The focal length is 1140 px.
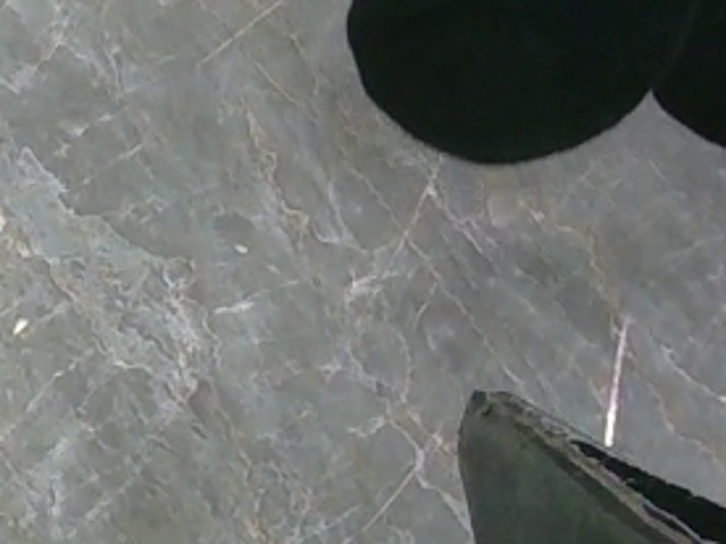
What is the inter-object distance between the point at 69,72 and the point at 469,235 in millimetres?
144

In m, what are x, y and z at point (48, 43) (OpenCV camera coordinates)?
(-0.106, -0.078, 0.373)

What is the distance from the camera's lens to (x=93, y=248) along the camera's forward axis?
352 mm

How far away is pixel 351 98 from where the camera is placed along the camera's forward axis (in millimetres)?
396

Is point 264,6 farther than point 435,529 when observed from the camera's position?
Yes

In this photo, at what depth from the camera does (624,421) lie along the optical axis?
1.249ft

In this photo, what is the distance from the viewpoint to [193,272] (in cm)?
35.9

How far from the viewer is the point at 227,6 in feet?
1.301

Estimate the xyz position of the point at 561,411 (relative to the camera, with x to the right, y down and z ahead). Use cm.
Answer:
(6.0, 4.4, 37.6)

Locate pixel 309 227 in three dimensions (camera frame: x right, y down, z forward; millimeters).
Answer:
(-19, -15, 375)

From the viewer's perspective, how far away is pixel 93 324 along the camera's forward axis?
0.344 meters

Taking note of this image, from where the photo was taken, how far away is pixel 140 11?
1.270ft

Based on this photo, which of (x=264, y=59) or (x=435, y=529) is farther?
(x=264, y=59)

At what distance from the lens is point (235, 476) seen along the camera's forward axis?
0.340m

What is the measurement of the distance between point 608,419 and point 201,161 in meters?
0.154

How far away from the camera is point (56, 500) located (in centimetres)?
32.2

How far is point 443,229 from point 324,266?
0.142 feet

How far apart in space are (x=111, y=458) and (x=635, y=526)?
251 millimetres

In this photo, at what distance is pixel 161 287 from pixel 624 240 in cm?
15.8

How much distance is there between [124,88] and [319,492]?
5.81 inches
